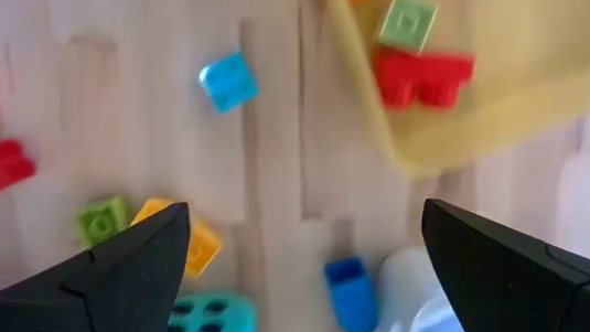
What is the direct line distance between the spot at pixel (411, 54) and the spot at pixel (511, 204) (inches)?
6.4 inches
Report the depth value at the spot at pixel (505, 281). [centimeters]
7.5 centimeters
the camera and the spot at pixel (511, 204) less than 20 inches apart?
yes
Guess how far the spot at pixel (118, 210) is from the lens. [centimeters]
25.6 centimeters
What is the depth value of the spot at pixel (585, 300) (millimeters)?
59 millimeters
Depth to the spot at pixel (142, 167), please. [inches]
10.7 inches
